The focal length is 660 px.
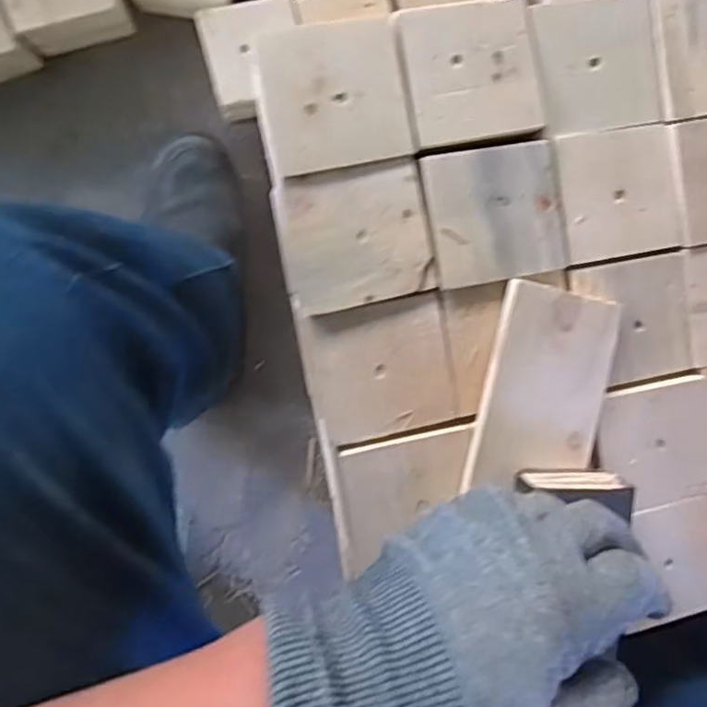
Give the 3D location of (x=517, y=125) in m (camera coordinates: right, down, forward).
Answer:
(0.113, -0.156, 0.430)

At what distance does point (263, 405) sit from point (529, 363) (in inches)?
15.18

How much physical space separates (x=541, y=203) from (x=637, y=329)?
0.122 metres

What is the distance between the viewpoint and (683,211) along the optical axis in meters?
0.456

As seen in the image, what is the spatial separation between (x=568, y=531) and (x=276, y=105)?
296 mm

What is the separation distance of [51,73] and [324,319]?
1.538 feet

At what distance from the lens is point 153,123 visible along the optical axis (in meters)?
0.708

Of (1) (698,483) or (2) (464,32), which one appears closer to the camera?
(2) (464,32)

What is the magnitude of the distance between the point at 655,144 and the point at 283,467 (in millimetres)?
523

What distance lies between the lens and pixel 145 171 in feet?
2.222

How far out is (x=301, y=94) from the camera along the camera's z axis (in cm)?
40.7

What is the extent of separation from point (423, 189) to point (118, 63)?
0.436m

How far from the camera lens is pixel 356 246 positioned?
1.417 ft

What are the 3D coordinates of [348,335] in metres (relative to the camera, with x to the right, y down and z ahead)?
(-0.002, -0.014, 0.448)

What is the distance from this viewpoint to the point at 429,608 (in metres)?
0.261

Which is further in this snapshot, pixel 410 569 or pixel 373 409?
pixel 373 409

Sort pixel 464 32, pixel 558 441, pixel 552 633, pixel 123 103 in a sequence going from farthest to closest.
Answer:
pixel 123 103 → pixel 558 441 → pixel 464 32 → pixel 552 633

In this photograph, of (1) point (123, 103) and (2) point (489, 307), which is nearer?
(2) point (489, 307)

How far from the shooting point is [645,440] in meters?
0.483

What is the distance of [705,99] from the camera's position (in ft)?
1.449

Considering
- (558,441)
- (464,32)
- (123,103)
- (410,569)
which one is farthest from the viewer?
(123,103)

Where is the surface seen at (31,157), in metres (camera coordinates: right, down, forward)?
(-0.334, -0.209, 0.714)

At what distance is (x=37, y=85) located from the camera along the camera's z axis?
698 millimetres
